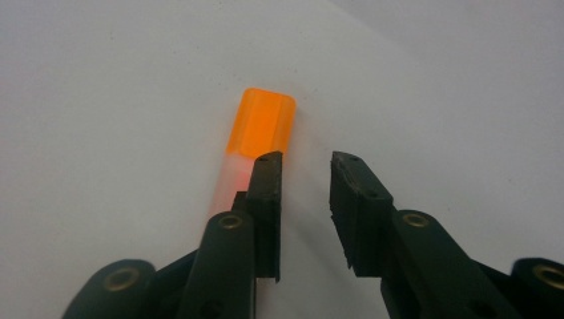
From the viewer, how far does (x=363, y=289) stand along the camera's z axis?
12.4 centimetres

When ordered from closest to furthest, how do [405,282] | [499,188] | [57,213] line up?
[405,282], [57,213], [499,188]

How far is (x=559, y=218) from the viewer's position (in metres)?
0.142

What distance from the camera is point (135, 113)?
0.141 meters

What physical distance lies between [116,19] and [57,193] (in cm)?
9.9

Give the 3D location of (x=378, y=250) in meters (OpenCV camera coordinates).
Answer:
(0.026, 0.025, 0.078)

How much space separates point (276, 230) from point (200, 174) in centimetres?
6.8

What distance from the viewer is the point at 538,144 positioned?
15.5cm

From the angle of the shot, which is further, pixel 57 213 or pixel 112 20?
pixel 112 20

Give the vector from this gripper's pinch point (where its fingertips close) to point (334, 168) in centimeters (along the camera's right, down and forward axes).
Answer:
(1.0, -0.3, -1.1)

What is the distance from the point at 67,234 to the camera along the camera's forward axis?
121mm

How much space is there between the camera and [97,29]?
0.511 feet

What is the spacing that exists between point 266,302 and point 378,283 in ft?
0.160

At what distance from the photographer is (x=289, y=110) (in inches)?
5.69

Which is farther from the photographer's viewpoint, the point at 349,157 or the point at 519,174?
the point at 519,174

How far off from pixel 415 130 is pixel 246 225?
0.381 ft

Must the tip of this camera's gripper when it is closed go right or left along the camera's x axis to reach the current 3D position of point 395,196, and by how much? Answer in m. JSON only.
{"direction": "right", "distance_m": 0.046}

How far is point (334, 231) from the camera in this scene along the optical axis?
0.429ft

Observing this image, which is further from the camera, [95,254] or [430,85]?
[430,85]

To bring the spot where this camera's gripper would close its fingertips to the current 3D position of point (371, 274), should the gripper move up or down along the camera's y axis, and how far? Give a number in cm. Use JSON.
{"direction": "down", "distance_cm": 2.5}

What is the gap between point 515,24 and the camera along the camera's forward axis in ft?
0.602

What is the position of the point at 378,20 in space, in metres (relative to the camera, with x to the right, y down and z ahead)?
(0.059, -0.084, 0.175)

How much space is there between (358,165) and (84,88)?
0.138 metres

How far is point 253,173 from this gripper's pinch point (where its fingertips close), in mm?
29

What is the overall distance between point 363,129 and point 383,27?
0.234 ft

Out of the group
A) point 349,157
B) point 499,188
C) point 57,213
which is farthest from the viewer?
point 499,188

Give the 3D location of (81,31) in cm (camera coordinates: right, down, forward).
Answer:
(-10.8, -6.9, 15.5)
